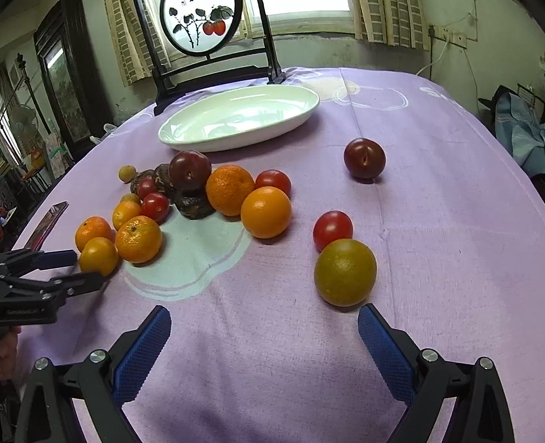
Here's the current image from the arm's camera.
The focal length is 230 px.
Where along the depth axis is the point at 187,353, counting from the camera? 12.2 cm
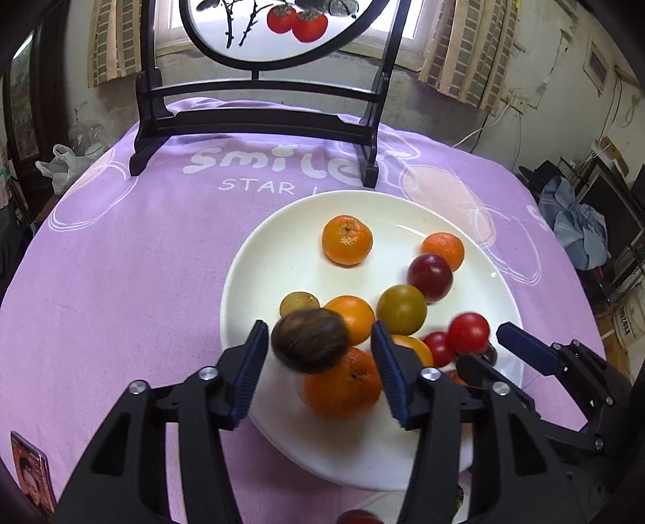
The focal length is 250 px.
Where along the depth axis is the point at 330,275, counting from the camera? 20.7 cm
